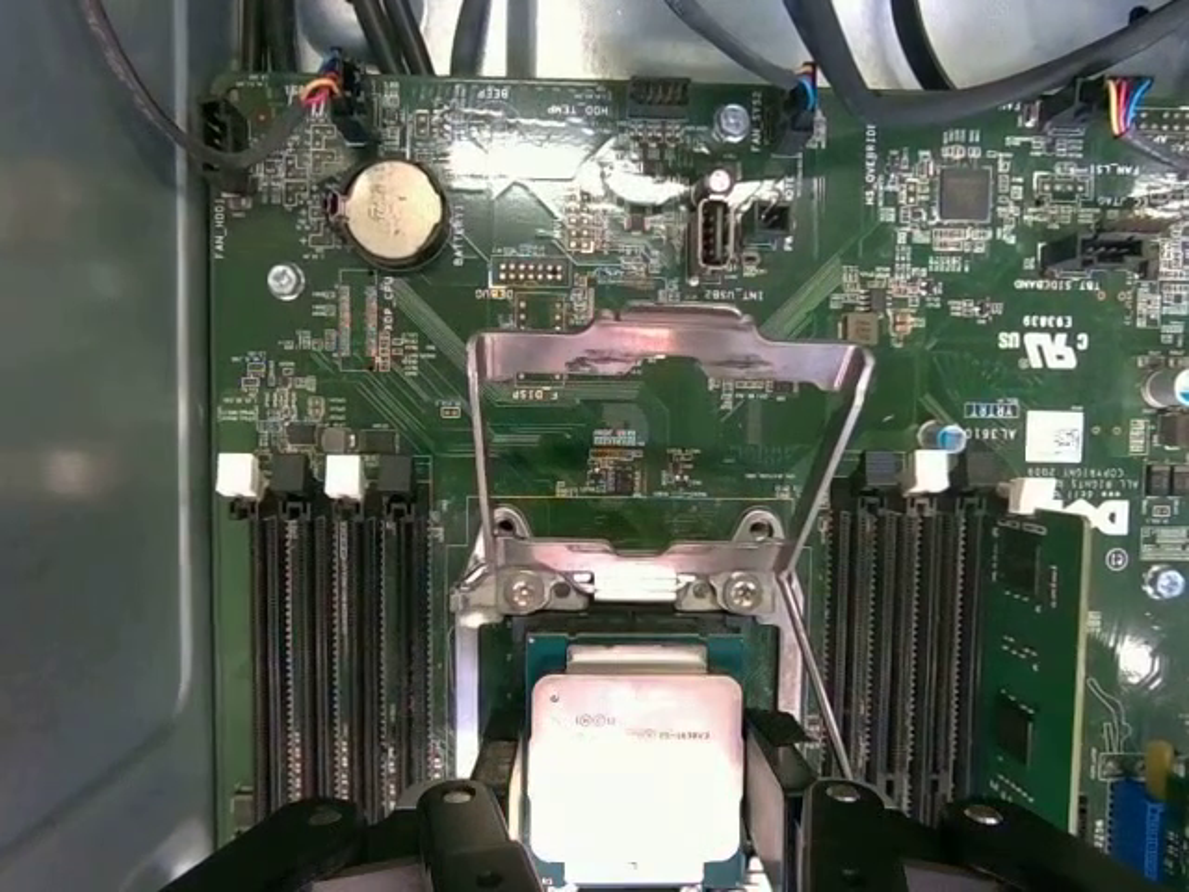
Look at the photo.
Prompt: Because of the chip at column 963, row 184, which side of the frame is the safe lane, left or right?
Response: Left.

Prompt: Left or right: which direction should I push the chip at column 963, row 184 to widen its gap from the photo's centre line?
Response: Right.

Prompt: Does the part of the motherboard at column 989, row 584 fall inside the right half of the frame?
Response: Yes.

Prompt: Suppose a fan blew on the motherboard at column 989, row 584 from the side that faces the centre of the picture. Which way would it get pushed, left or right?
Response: Right.

